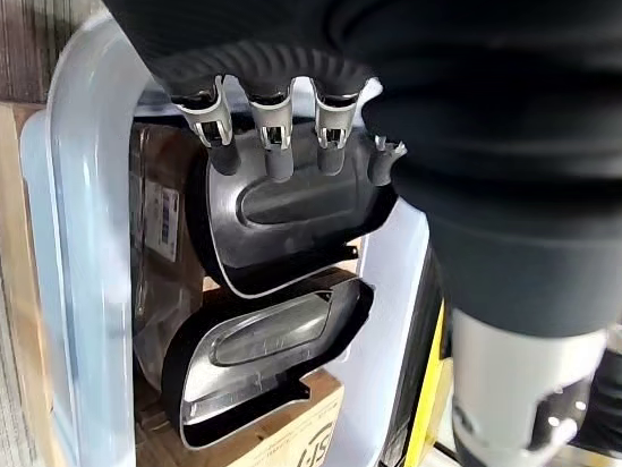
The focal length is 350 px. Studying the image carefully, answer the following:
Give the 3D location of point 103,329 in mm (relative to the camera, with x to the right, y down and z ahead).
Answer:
(-97, 45, 160)

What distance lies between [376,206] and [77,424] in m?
0.341

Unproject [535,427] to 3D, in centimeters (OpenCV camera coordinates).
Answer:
(4.1, 3.5, 6.4)

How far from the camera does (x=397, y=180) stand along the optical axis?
69 mm

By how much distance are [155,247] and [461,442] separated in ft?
1.076

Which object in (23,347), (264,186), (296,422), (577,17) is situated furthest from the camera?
(23,347)

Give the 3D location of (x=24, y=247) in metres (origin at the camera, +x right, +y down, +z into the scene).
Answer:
(-0.327, 0.016, 0.393)

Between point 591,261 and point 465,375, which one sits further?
point 465,375

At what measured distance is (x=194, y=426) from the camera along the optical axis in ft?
0.992

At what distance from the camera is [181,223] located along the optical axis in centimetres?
31.8

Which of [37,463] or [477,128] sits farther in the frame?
[37,463]

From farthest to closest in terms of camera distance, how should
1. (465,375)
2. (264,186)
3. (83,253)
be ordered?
(264,186) > (83,253) > (465,375)

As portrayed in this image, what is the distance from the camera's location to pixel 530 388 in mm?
61

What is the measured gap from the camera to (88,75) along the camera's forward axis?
134mm

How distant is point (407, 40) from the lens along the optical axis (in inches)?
2.06

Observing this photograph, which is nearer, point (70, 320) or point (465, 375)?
point (465, 375)

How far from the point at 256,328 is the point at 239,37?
0.955 feet

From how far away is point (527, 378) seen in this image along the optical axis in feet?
0.199

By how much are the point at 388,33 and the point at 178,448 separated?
370mm

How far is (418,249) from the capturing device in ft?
1.505

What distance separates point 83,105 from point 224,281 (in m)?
0.166

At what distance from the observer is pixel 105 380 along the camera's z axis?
166 mm

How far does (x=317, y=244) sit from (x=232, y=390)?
16.5 centimetres
